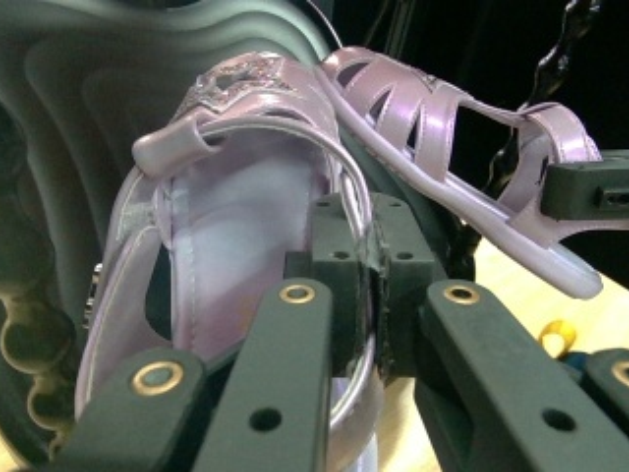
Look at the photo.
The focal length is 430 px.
1. Estimate how far from the lens the spot at pixel <582, 207> is. Report lengths in m. Number only.
0.172
2. Estimate how far from the lens the spot at pixel <101, 81> is. Report lengths in m. Number only.
0.243
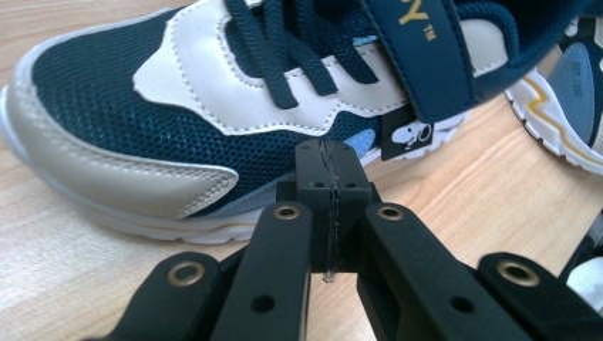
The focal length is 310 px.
3. Estimate how far from the lens the spot at pixel <380, 103> is. Report lengths in m. Number only.
0.130
4. Estimate how far from the lens the spot at pixel <268, 188> is. Report lengths in m. Number only.
0.121
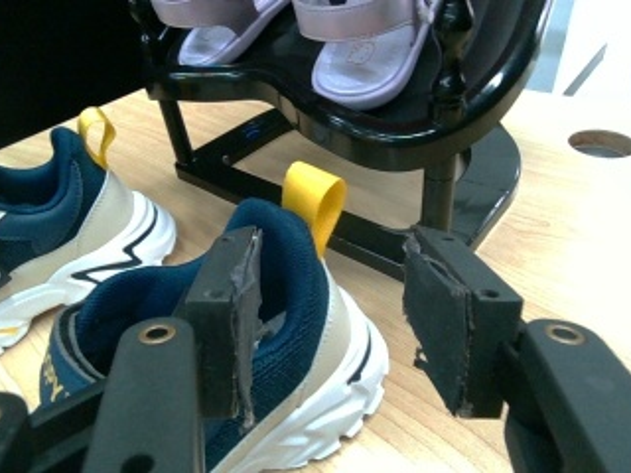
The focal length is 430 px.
5. Estimate how far from the lens the spot at pixel <586, 133> is. Report lengths in m. Number only.
0.386
6. Estimate how far from the lens the spot at pixel <97, 274> is. Report lengths in m. Number only.
0.269
